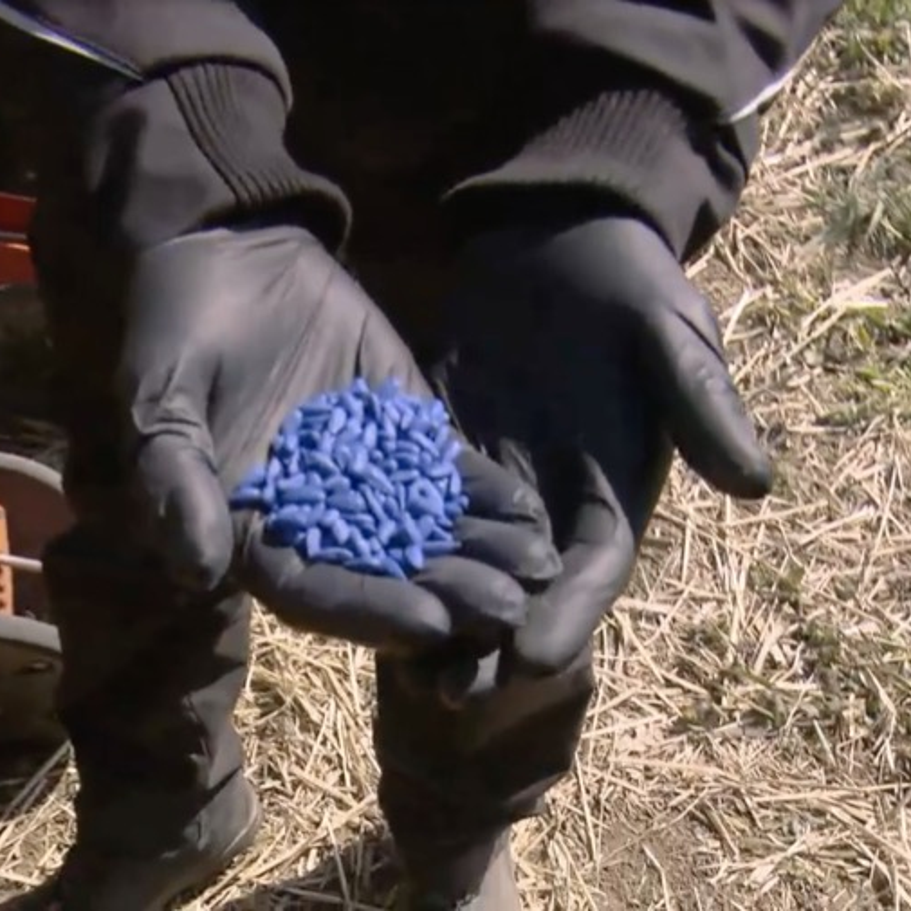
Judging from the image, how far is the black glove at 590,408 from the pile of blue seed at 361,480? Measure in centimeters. around 9.7 cm
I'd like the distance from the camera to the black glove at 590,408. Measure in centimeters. around 105.7 cm
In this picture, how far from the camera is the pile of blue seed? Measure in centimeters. around 106.6 cm
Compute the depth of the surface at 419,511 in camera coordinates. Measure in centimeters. around 105.3 cm
